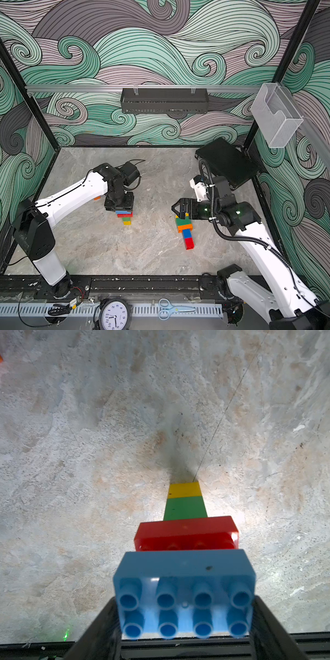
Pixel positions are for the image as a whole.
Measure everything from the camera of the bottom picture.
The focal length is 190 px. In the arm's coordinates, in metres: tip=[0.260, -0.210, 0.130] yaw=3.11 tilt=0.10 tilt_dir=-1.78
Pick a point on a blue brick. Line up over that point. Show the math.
Blue brick: at (183, 581)
Going straight down, the gripper lands at: (185, 603)
Gap right in the picture ≈ -0.002 m
Gap up in the picture ≈ 0.021 m
Picture right, in the arm's axes = (cos(yaw), sin(yaw)) = (cos(3.11), sin(3.11)) = (-1.000, 0.032)
Picture up, in the arm's axes = (-sin(yaw), cos(yaw)) = (-0.032, -1.000)
Move = gap right × picture right + gap up × picture up = -0.002 × (-1.000, 0.032) + 0.021 × (-0.032, -1.000) = (0.001, -0.021) m
Target = tip + move = (0.260, -0.210) + (0.001, -0.021) = (0.261, -0.231) m
Length of the move = √(0.001² + (-0.021)²) = 0.021 m
Already lined up (within 0.02 m)? 0.021 ≥ 0.02, so no
